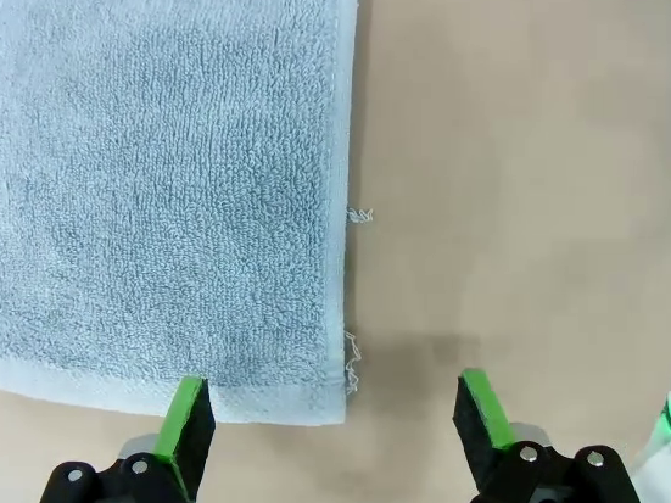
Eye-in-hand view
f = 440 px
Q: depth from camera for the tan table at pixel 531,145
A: That's 5.2 in.
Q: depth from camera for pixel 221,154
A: That's 5.3 in.
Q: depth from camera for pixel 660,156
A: That's 5.1 in.
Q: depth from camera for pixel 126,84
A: That's 5.1 in.
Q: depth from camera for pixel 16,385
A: That's 6.4 in.
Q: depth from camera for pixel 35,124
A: That's 5.2 in.
